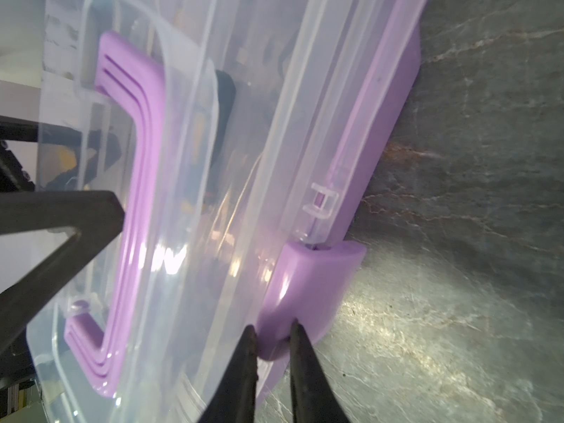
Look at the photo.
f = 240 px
Camera-to-spot at column 284, row 344 range, in mm? Roughly is fine. Return JSON.
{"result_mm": 91}
In this photo, does the spot at column 497, row 174 lie less than 66 mm from the point the shot was taken from? Return JSON.
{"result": false}
Find the distance between the spot at column 382, row 388 and the camera. (Unit: mm) Roughly is fine. Return JSON.
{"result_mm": 154}
In terms of depth, which comes first from the camera: the spot at column 15, row 23 or the spot at column 504, row 173? Return JSON.
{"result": "spot at column 504, row 173"}
How far does the camera sit from the spot at column 423, row 238, in mm? Roughly is fine. Return JSON.
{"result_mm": 138}
Need depth of the spot at column 450, row 87 from the camera. (Unit: mm) Roughly is fine. Return JSON.
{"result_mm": 127}
distance the spot at column 15, row 23 and the spot at column 423, row 238
(Unit: mm) Roughly is fine. Return JSON.
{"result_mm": 525}
If you measured straight from the spot at column 284, row 344 to the spot at column 450, row 87 with a ruler, what would you get, in mm? Roughly is fine. Return JSON.
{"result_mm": 142}
